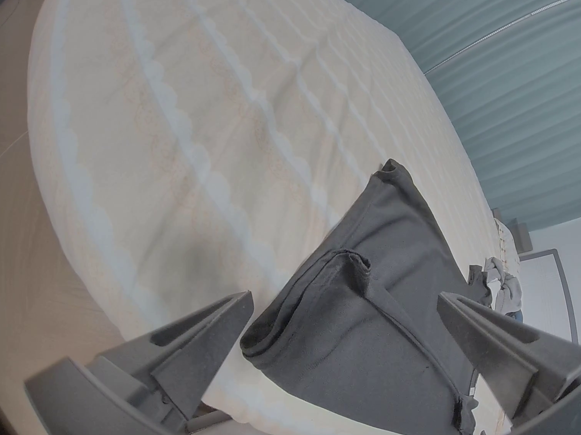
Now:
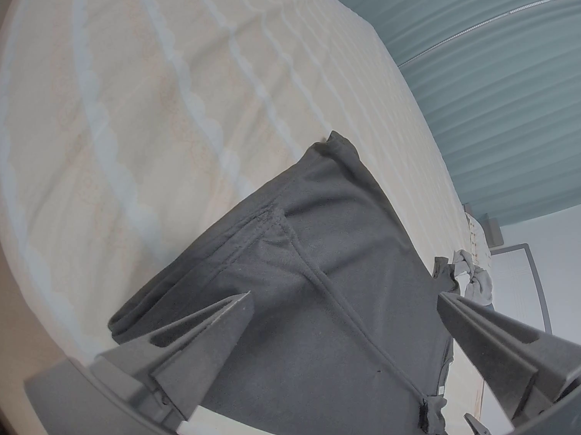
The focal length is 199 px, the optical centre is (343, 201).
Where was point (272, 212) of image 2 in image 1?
[356, 237]
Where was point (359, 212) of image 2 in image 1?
[412, 229]
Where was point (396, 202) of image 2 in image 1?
[437, 216]
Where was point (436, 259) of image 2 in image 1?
[471, 267]
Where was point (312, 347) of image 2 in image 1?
[384, 347]
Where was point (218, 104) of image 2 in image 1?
[301, 142]
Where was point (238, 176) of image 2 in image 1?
[326, 207]
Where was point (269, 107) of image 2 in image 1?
[339, 141]
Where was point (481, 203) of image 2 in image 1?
[511, 208]
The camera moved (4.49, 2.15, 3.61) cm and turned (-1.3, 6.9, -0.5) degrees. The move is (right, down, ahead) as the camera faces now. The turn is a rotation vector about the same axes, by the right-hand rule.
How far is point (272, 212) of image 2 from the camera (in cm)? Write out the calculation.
In image 1: (356, 237)
Lens distortion: small
Without the rotation = (356, 237) rotated by (1.3, -6.9, 0.5) degrees = (332, 232)
Disparity in x = 332 - 272 = 60 px
Pixels from centre = 332 - 343 = -11 px
Depth = (focal length * move right - pixels from centre * move ahead) / disparity = (199 * 4.49 - (-11) * 3.61) / 60 = (893.51 - (-39.71)) / 60 = 933.22 / 60 = 15.6 cm
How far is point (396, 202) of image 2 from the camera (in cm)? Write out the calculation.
In image 1: (437, 216)
Lens distortion: too large to triangulate
Depth ~ 37.3 cm
